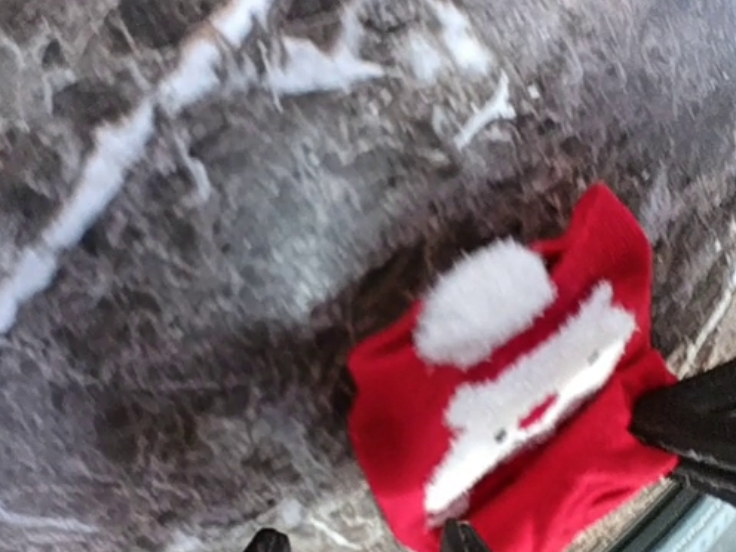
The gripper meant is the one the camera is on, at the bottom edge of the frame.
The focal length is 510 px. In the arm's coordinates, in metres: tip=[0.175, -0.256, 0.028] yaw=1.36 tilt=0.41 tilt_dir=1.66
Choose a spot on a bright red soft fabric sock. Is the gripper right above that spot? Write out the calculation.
Bright red soft fabric sock: pixel (500, 391)
Spot straight below the gripper: (331, 487)
Gap right in the picture ≈ 0.037 m
Gap up in the picture ≈ 0.021 m
Picture right, in the arm's axes = (cos(yaw), sin(yaw)) = (cos(1.36), sin(1.36)) = (0.209, 0.978)
Picture up, in the arm's axes = (-sin(yaw), cos(yaw)) = (-0.978, 0.209)
Move = gap right · picture right + gap up · picture up = 0.037 · (0.209, 0.978) + 0.021 · (-0.978, 0.209) = (-0.013, 0.041) m
Goal = tip + move = (0.175, -0.256) + (-0.013, 0.041) = (0.162, -0.215) m
Distance to move = √((-0.013)² + 0.041²) = 0.043 m
Lined up (within 0.02 m)? 0.043 ≥ 0.02, so no
